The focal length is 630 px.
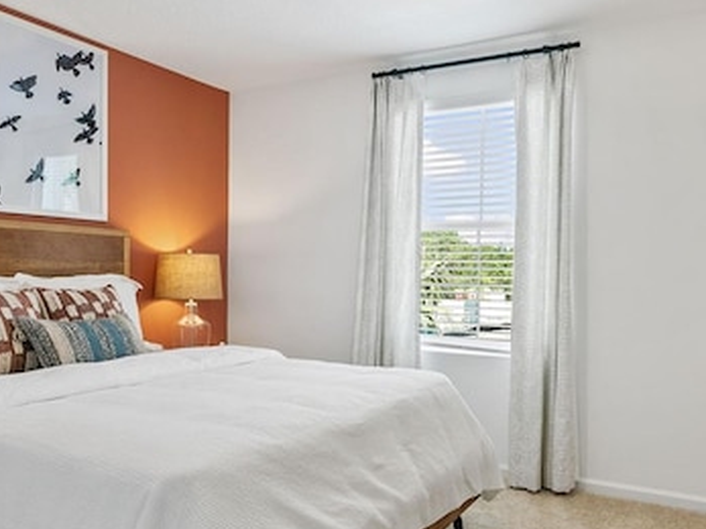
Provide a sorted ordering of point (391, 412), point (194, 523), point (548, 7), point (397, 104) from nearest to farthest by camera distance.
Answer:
point (194, 523) → point (391, 412) → point (548, 7) → point (397, 104)

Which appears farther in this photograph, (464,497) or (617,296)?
(617,296)

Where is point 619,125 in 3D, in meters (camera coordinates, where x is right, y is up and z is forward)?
(1.37, 0.71, 3.19)

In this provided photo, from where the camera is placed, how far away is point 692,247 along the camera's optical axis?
2992mm

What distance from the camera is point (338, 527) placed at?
5.16 ft

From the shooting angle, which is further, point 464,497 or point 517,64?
point 517,64

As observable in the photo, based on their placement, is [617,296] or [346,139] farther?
[346,139]

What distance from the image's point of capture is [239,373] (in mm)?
2522

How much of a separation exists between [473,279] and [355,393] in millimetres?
1723

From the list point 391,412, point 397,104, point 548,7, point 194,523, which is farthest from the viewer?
point 397,104

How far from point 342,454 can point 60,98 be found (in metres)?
2.68

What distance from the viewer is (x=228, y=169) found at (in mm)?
4542

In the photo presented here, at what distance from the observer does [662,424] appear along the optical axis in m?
3.03

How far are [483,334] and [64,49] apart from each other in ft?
9.09

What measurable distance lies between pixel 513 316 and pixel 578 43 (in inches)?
57.4

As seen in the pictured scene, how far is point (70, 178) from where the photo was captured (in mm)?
3495

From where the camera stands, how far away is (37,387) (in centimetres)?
207

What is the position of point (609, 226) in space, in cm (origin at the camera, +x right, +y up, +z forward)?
(133, 19, 320)

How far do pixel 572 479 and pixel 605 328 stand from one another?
800 mm

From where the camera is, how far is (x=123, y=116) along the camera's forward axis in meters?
3.81

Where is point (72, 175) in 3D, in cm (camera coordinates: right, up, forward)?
(-151, 47, 350)

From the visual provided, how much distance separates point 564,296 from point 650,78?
116 centimetres

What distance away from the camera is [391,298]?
3.73 meters
